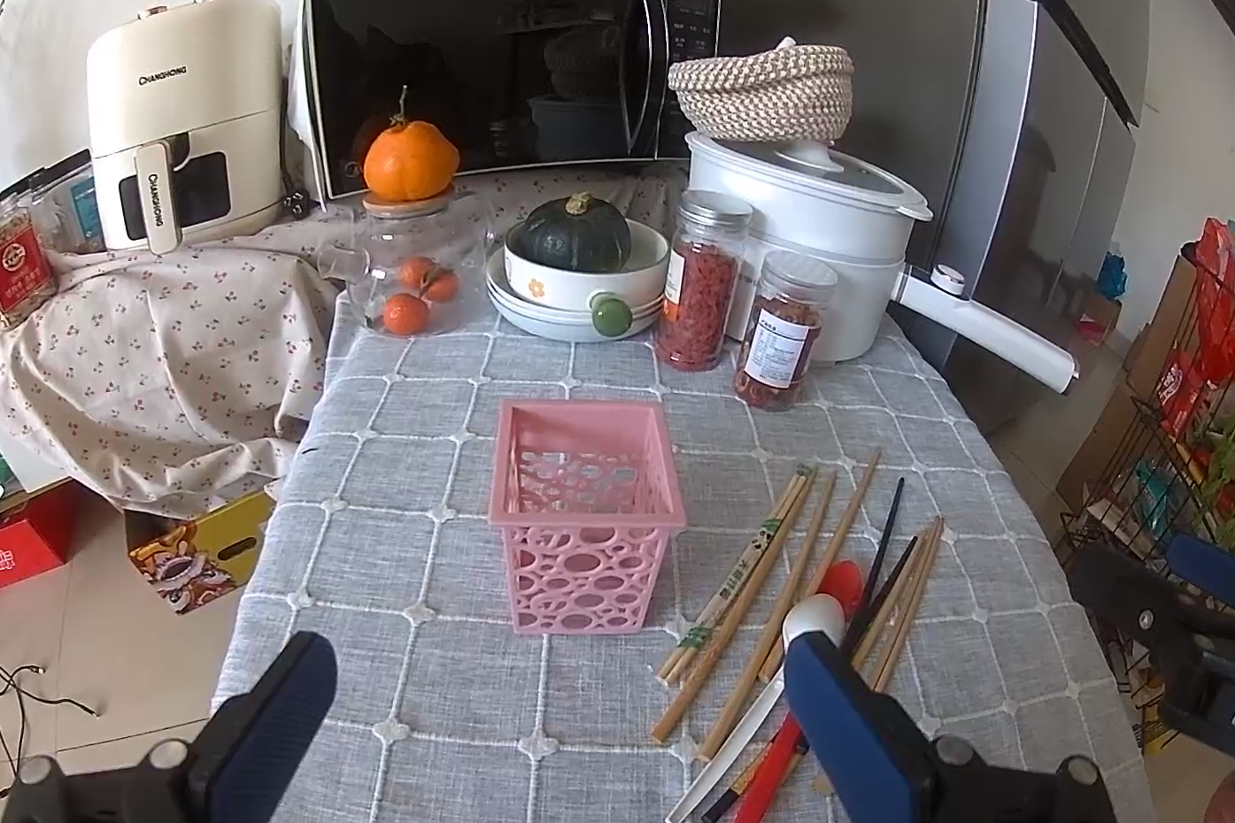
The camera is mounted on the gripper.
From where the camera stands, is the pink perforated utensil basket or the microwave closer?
The pink perforated utensil basket
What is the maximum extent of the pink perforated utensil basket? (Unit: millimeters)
118mm
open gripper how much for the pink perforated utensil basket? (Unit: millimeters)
76mm
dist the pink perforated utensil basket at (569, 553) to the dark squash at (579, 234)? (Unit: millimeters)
311mm
